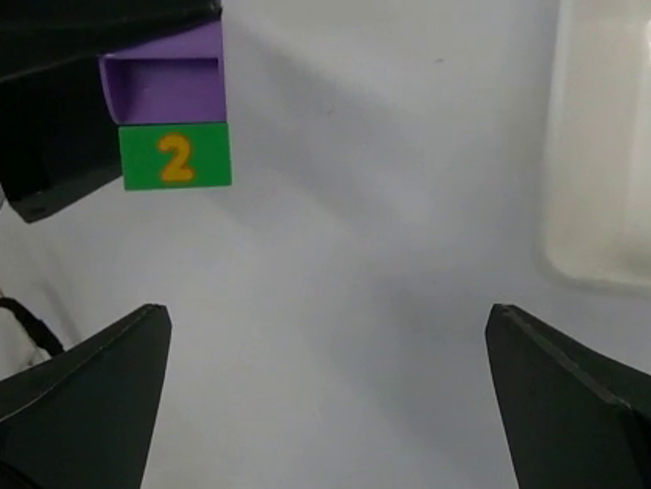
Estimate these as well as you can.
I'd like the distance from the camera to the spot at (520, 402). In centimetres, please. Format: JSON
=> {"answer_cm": 12.5}
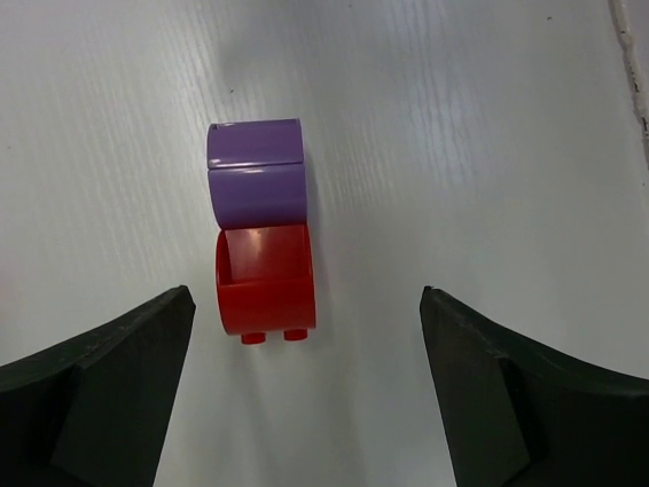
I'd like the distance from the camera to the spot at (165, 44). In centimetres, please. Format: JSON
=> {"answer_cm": 20.5}
